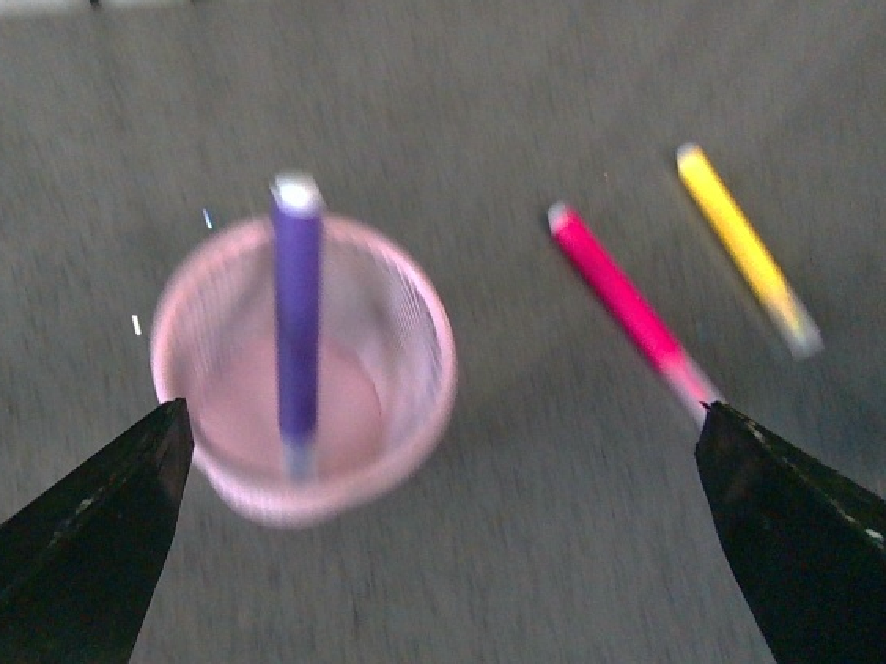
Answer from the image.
Prompt: What is the projected distance from the fingertips to the pink pen at column 642, row 324 along the approach direction? In cm, please.
Response: 19.7 cm

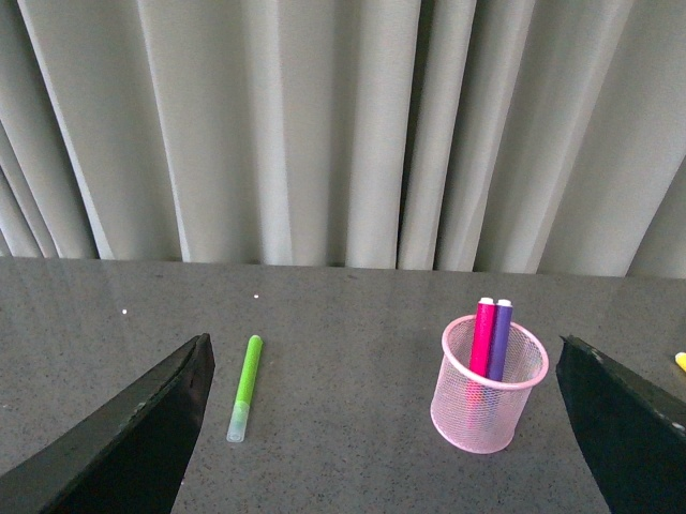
Prompt: What is the projected distance from the fingertips to the purple pen at column 504, row 307 along the approach direction? In cm, please.
Response: 21.8 cm

